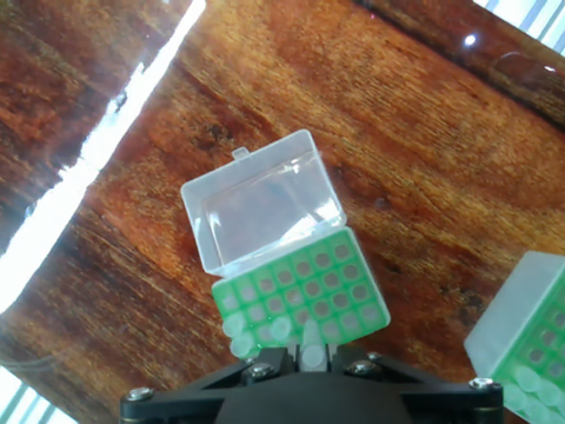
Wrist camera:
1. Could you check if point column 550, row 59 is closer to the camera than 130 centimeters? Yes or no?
Yes
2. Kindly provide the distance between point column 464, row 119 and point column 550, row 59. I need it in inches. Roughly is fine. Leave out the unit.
4
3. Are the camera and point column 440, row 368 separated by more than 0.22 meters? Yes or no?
Yes
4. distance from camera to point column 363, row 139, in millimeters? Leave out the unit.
547
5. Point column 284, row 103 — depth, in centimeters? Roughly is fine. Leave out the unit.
56
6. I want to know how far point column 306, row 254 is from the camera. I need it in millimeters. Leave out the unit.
423
